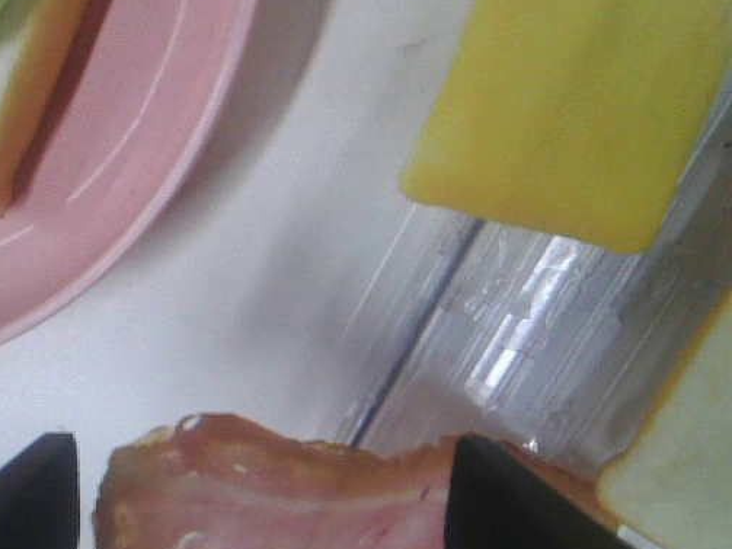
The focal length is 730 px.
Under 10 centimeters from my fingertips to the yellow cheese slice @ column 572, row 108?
yes
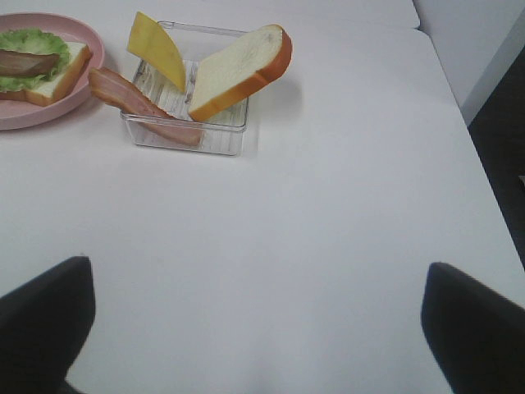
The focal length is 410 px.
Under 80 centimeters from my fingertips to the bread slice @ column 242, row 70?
yes
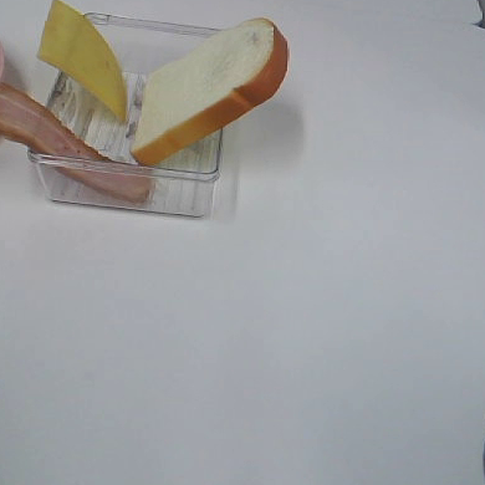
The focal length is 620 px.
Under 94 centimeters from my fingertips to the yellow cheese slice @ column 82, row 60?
yes
